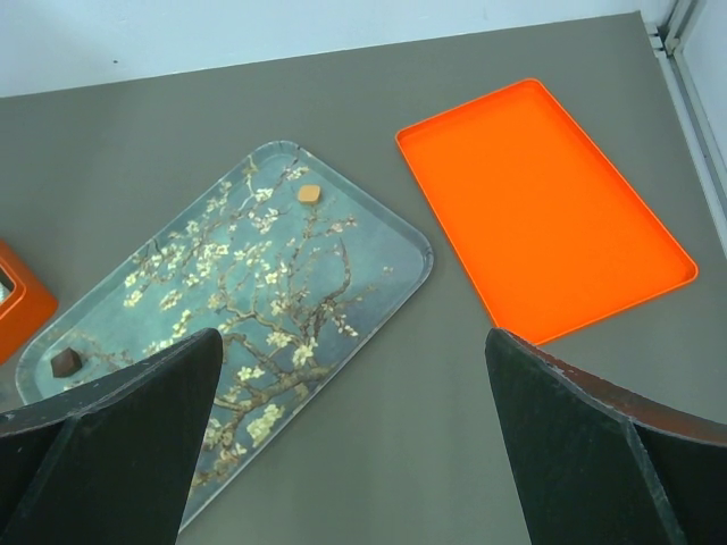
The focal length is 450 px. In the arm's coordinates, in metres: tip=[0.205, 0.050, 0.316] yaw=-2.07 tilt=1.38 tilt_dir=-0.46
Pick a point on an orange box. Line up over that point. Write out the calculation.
Orange box: pixel (561, 249)
Where the gripper would land: (420, 454)
Gap right in the image ≈ 0.164 m
Gap up in the image ≈ 0.202 m
Image right, in the arm's axes = (cos(yaw), sin(yaw)) = (cos(-2.07), sin(-2.07)) = (-0.479, -0.878)
Image up, in the arm's axes = (-sin(yaw), cos(yaw)) = (0.878, -0.479)
Move = gap right · image right + gap up · image up = 0.164 · (-0.479, -0.878) + 0.202 · (0.878, -0.479) = (0.099, -0.241) m
New position = tip + move = (0.205, 0.050) + (0.099, -0.241) = (0.304, -0.191) m
Distance to move = √(0.099² + (-0.241)²) = 0.261 m
Lined up already (within 0.02 m)? 0.261 ≥ 0.02, so no
